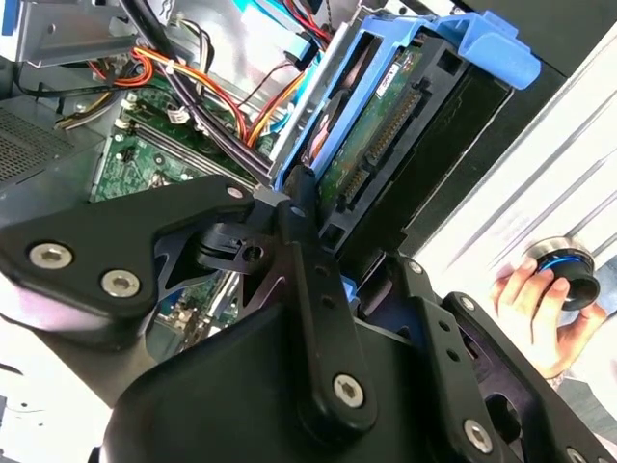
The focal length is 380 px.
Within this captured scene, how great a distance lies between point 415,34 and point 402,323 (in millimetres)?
85

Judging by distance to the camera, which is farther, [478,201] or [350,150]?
[478,201]

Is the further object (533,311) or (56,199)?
(533,311)

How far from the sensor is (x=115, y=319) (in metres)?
0.062

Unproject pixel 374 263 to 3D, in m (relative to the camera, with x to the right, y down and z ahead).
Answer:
(0.023, 0.012, 0.129)

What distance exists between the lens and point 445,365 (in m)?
0.081

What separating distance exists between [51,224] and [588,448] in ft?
0.391

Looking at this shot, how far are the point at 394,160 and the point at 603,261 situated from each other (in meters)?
0.426

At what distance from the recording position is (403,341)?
0.093 m

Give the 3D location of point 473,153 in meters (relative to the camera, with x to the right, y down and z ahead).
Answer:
(0.086, -0.039, 0.198)

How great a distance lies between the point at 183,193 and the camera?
99 mm

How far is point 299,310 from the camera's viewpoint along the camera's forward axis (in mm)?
78

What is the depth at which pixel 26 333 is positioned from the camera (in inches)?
2.43

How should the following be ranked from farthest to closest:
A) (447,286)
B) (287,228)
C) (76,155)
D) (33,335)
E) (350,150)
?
1. (447,286)
2. (76,155)
3. (350,150)
4. (287,228)
5. (33,335)

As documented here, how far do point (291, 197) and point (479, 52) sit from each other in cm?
7.0

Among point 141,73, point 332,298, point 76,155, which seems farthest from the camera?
point 76,155

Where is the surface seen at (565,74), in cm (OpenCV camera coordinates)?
(12.0, -7.2, 17.5)

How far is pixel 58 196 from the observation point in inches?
13.95

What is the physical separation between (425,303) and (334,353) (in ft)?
0.133

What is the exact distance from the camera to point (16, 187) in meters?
0.283

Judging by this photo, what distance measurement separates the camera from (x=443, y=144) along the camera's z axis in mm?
109

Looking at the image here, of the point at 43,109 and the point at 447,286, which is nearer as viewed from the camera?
the point at 43,109

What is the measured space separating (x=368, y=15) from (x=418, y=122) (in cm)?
9.6
